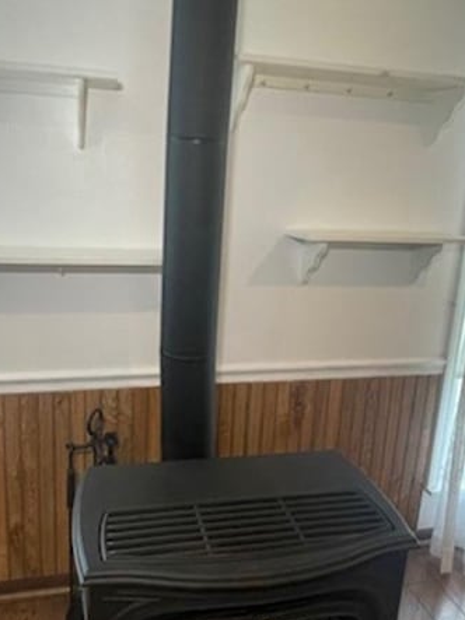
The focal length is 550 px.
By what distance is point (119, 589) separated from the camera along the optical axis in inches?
41.9

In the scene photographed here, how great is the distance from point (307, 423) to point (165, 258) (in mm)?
981

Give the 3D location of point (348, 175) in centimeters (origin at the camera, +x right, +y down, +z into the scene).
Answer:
(38, -45, 187)

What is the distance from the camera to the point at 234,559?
1.14 metres

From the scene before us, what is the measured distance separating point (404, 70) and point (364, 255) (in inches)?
23.9

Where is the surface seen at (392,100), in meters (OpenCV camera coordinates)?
(0.52, -0.70, 1.85)

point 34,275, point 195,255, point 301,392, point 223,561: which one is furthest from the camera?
point 301,392

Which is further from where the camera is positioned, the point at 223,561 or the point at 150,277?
the point at 150,277

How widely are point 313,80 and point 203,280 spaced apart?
0.80 meters

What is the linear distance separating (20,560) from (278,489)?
105 cm

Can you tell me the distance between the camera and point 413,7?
1.80m

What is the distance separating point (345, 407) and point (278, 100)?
1116 millimetres

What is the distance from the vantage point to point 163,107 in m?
1.65

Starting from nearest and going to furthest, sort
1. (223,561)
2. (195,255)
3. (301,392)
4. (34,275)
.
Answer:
(223,561) < (195,255) < (34,275) < (301,392)

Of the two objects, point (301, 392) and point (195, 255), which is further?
point (301, 392)

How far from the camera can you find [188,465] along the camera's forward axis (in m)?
1.45

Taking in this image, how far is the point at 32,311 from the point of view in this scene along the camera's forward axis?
1.69 m

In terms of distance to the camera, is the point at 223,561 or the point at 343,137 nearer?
the point at 223,561

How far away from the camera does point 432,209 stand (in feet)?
6.60

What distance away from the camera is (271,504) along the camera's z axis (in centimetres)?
132

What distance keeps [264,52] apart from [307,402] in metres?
1.19

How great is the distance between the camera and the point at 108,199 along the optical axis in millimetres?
1668

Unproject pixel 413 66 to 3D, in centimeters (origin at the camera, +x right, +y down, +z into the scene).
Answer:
(59, -81, 185)
